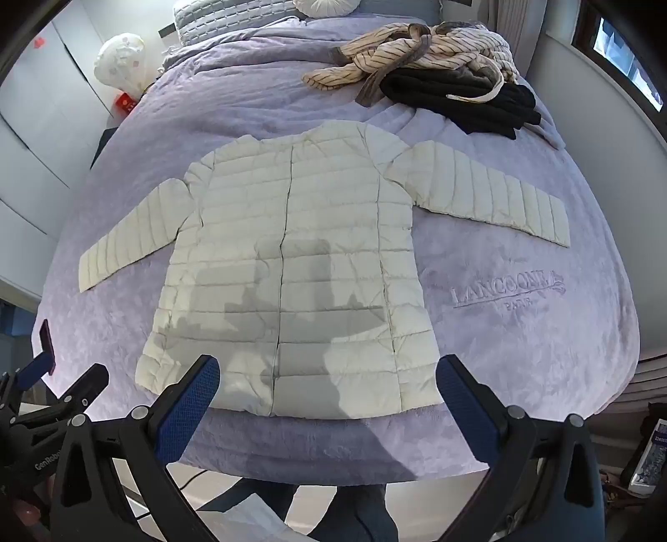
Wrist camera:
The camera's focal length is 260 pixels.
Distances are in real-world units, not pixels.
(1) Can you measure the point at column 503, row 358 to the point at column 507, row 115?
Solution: 44.9 centimeters
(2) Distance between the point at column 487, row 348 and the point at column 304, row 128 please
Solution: 40.4 centimeters
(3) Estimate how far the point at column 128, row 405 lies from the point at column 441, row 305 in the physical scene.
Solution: 39.0 centimeters
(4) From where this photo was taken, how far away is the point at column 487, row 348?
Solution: 19.7 centimeters
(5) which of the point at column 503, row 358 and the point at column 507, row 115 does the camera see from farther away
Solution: the point at column 507, row 115
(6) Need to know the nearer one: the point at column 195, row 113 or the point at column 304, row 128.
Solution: the point at column 304, row 128
